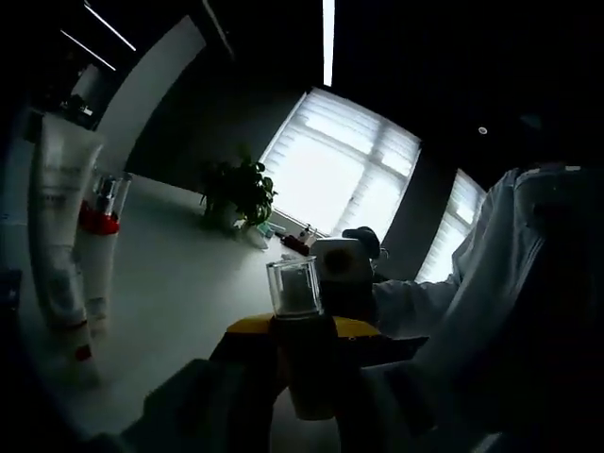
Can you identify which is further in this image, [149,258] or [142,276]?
[149,258]

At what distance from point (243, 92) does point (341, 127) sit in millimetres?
1516

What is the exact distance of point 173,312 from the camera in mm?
214

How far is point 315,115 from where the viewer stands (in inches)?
93.56

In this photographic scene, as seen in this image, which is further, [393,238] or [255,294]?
[393,238]

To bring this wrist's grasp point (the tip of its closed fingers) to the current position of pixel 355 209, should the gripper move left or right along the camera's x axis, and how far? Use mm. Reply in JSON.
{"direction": "right", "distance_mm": 593}

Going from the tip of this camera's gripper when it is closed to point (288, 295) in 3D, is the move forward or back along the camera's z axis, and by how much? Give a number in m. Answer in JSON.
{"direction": "back", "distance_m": 0.019}

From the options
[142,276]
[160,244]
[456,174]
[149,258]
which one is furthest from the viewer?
[456,174]

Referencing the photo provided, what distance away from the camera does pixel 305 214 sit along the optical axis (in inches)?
92.77

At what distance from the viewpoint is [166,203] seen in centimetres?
65.7

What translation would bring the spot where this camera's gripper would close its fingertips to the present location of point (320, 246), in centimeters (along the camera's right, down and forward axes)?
(1.8, -2.9, 8.3)

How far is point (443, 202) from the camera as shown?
2.161 metres

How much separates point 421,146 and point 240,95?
8.668ft

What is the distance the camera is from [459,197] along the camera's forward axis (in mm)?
2172

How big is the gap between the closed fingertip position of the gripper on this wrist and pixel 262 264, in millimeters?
561

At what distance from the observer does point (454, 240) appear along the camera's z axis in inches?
85.37

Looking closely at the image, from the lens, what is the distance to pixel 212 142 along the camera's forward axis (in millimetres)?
2314

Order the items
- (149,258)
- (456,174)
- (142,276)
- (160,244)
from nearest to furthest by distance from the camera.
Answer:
(142,276) < (149,258) < (160,244) < (456,174)

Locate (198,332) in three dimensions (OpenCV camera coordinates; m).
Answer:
(-0.144, 0.142, 0.212)

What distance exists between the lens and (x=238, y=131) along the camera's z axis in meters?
2.310

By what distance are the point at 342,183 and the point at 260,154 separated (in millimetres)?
1060

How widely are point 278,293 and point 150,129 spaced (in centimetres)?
316.4

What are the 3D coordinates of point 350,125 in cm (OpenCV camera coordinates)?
(59.5, -133.9, 233.1)

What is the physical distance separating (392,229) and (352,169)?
0.873 metres

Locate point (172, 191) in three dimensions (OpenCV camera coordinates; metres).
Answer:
(-0.740, -0.198, 0.913)

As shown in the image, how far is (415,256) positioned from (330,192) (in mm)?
1319

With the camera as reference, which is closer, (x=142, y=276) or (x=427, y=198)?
(x=142, y=276)
